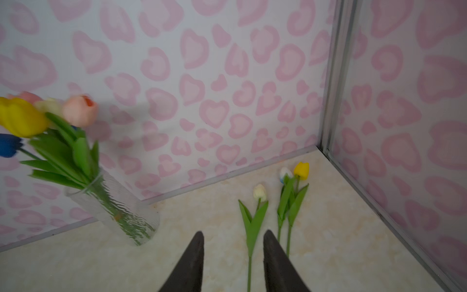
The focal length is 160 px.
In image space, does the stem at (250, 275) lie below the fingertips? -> yes
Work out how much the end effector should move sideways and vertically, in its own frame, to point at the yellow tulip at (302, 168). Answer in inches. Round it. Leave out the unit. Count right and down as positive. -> 7, 6
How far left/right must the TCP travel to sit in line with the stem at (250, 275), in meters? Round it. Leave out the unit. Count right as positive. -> 0.04
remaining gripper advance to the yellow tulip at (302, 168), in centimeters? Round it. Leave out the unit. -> 28
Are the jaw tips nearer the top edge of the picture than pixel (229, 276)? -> yes
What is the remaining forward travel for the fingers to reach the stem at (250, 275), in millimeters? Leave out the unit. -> 111
